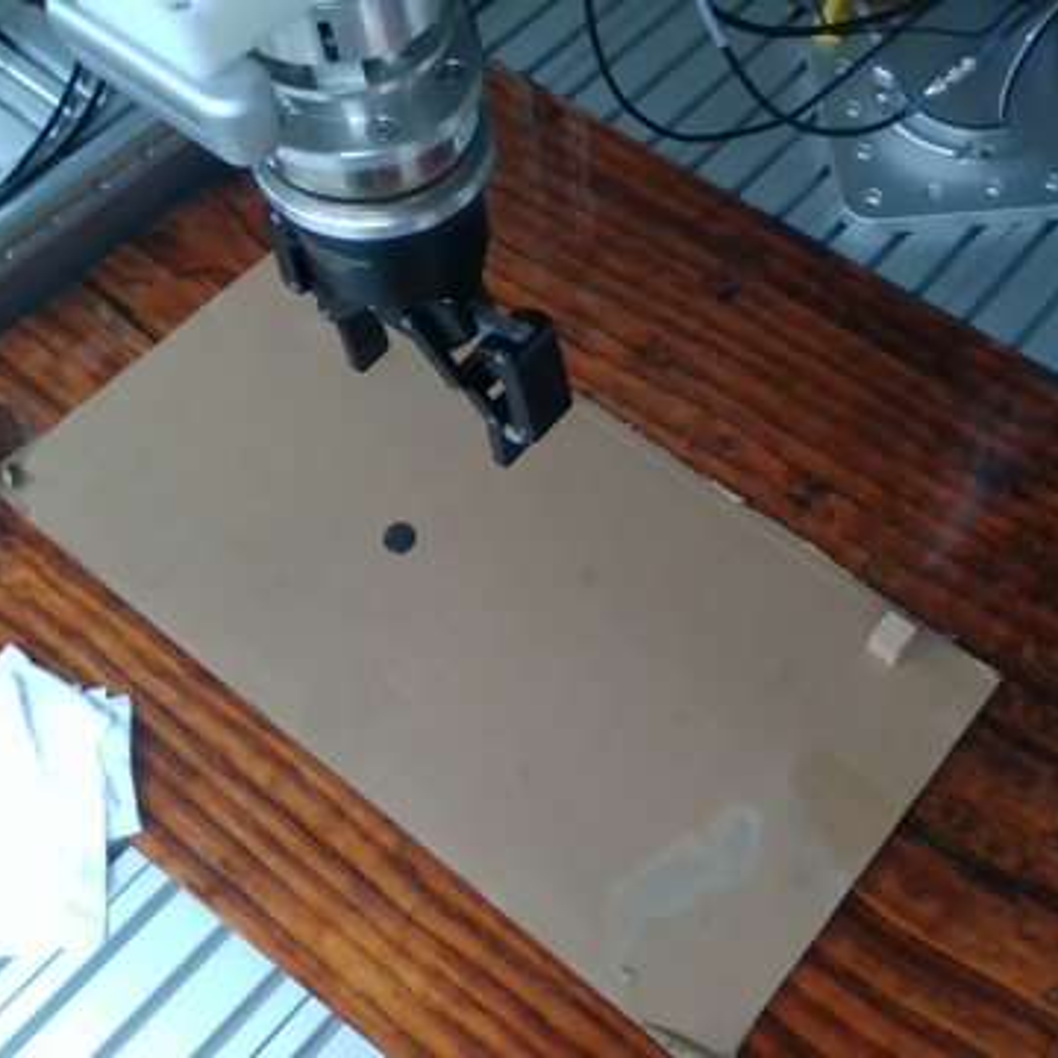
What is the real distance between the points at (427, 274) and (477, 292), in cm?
3.4
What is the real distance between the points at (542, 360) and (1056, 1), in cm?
52.7
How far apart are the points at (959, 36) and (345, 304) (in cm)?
52.9
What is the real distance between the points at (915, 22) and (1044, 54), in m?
0.108
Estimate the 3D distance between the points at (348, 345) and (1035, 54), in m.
0.516
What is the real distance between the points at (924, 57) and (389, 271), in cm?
57.8
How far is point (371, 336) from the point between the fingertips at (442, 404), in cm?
4.7
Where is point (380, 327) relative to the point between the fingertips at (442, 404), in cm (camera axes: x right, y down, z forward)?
-3.0, -3.7, 0.3
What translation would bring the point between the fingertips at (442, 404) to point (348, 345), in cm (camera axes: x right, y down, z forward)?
-4.3, -2.7, -0.9
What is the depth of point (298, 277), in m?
0.616
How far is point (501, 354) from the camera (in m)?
0.540
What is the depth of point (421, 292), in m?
0.530
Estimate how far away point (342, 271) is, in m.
0.520
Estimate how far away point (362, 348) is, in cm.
65.0
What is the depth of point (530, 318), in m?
0.545
